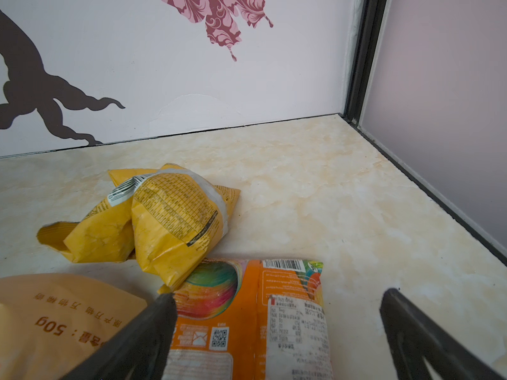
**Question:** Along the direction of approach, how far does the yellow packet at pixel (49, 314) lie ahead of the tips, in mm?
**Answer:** Looks like 20 millimetres.

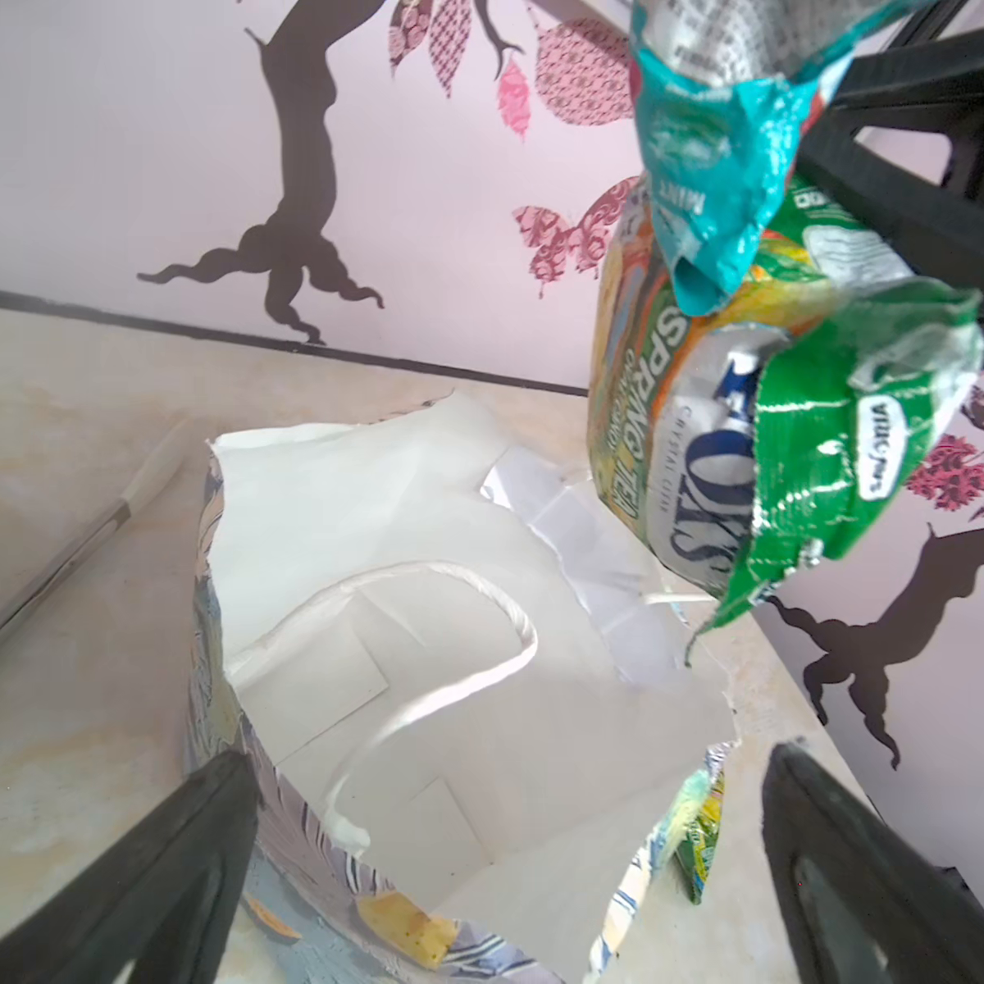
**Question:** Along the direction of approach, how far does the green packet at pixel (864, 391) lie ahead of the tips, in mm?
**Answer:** Looks like 48 millimetres.

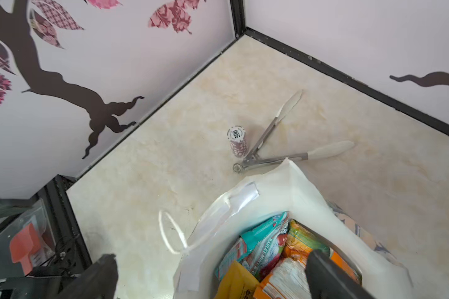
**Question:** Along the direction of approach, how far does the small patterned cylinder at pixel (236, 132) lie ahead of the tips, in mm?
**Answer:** Looks like 346 millimetres.

